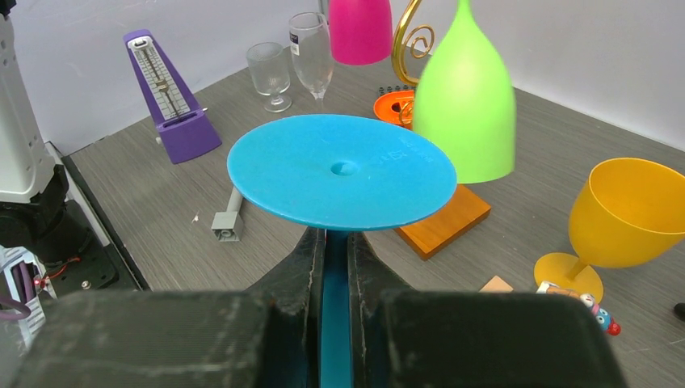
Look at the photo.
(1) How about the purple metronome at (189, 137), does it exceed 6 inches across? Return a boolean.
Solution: false
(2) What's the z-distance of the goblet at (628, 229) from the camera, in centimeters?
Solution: 27.8 centimeters
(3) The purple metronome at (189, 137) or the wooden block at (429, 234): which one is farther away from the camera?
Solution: the purple metronome
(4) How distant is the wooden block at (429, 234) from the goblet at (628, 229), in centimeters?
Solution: 21.3 centimeters
